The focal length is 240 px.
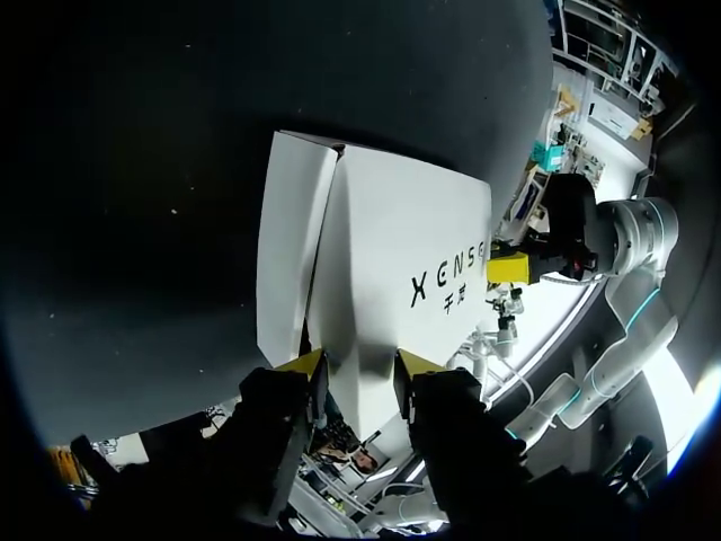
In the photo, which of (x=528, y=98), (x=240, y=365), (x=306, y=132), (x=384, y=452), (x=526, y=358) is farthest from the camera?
(x=384, y=452)

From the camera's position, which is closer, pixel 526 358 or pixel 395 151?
pixel 395 151

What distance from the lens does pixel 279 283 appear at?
0.11m

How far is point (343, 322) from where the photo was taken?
0.10 meters

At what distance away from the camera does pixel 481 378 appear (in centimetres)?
119.7

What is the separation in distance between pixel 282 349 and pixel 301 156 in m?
0.10

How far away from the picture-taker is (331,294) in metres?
0.09

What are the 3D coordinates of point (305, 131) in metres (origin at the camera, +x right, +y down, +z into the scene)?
(-0.026, -0.061, 0.094)

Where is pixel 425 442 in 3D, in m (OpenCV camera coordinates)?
(0.020, 0.056, 0.058)

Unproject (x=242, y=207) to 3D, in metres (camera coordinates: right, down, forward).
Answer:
(-0.054, -0.026, 0.095)

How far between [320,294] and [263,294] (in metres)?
0.04

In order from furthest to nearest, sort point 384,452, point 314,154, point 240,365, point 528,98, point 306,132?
point 384,452
point 528,98
point 240,365
point 306,132
point 314,154

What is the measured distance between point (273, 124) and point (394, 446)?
6608mm

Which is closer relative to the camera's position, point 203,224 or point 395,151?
point 203,224

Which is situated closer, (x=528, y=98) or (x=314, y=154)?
(x=314, y=154)

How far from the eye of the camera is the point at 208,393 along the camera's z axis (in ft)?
0.47

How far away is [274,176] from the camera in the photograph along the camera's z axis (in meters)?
0.09

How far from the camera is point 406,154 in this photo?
154 mm

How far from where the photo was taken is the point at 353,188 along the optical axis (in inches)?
3.04

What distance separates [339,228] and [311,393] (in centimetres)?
6.1

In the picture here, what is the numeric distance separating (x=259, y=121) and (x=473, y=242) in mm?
178

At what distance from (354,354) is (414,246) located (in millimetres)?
57

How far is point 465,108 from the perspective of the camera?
167 mm
